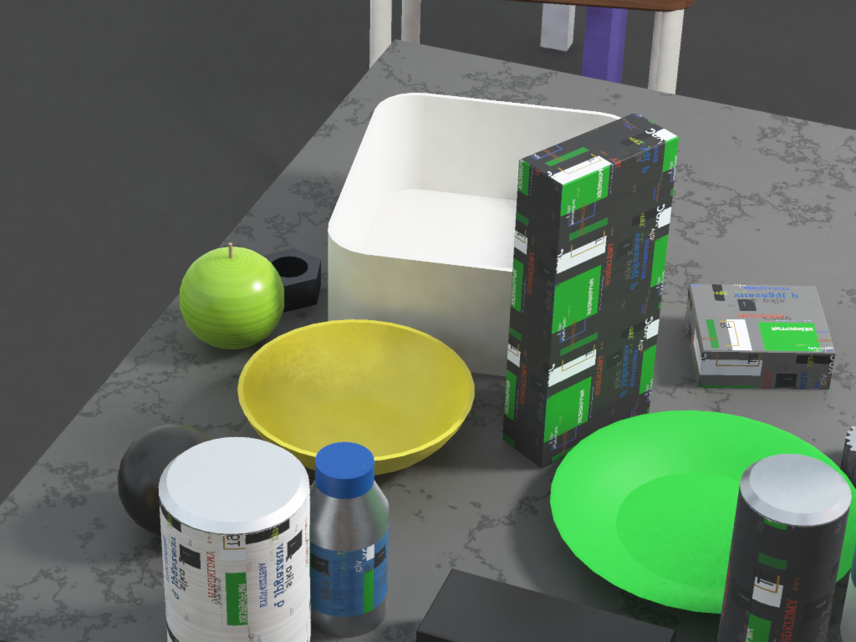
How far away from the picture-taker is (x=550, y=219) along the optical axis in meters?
1.135

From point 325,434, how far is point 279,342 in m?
0.064

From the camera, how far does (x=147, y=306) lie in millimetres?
2898

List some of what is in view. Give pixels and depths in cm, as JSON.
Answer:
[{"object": "nut", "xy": [298, 277], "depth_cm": 134.6}, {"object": "bottle", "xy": [347, 542], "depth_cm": 107.0}]

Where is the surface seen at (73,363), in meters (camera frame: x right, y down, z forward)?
(-0.468, 0.056, 2.786)

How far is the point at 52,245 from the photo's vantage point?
3.016m

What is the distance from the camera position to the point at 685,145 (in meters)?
1.539

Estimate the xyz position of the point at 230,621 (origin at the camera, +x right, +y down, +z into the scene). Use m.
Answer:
(-0.098, 0.148, 1.044)

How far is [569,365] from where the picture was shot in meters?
1.196

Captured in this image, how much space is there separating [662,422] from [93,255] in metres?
1.872

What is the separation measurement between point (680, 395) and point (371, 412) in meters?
0.190

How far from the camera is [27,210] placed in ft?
10.142

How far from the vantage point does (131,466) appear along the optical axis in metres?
1.139

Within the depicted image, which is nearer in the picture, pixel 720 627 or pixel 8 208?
pixel 720 627

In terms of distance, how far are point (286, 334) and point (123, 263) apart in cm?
175.2

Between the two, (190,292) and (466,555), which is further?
(190,292)

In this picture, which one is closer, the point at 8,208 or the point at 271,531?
the point at 271,531

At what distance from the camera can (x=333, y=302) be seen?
1.304m
